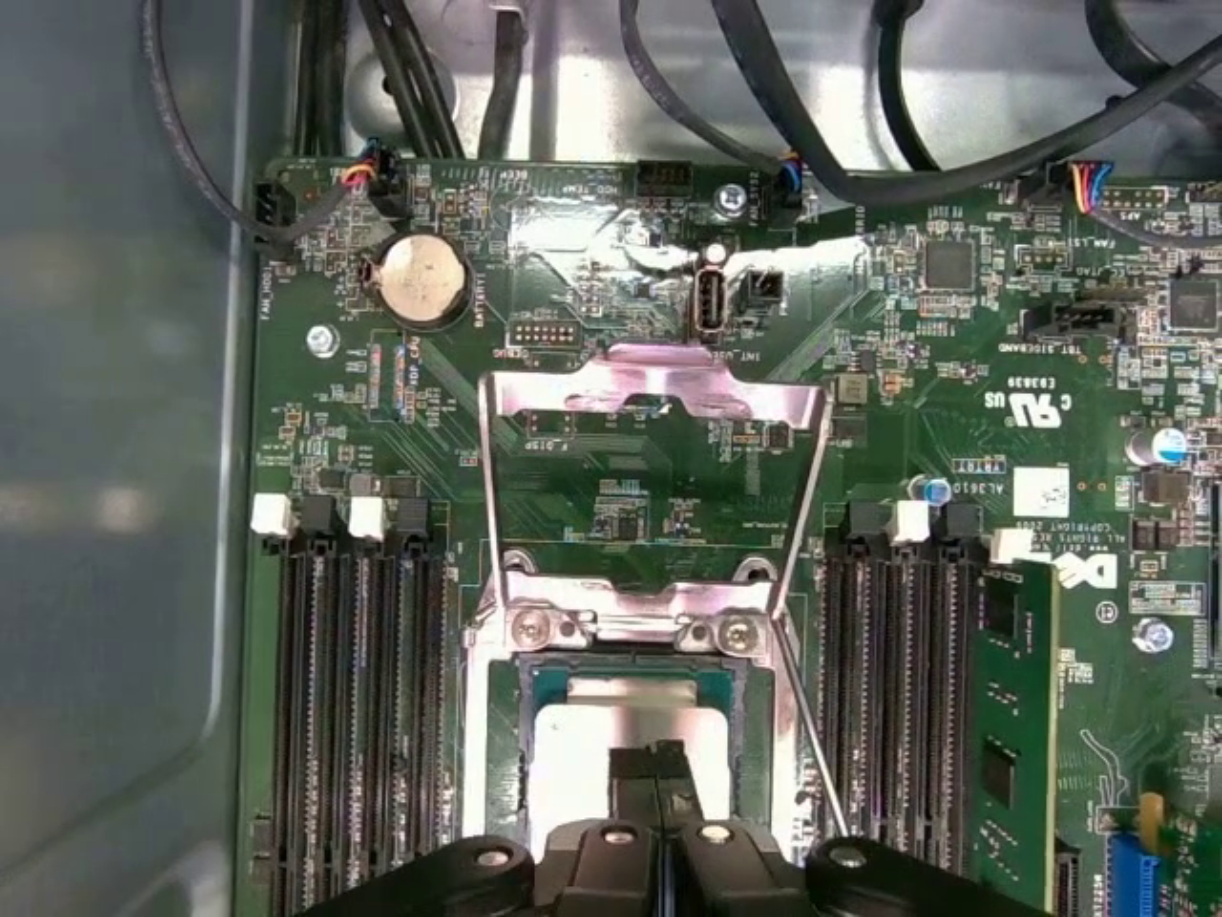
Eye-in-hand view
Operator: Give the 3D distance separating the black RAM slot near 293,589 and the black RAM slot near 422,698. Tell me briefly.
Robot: Around 39 mm.
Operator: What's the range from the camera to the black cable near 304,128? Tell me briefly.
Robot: Close to 190 mm.
